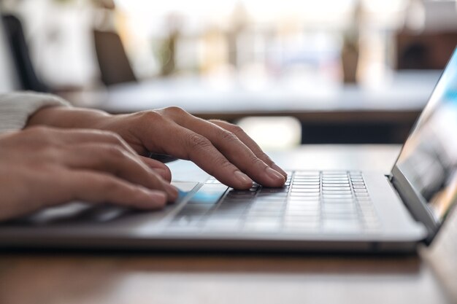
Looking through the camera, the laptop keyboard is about 50.6 cm away.
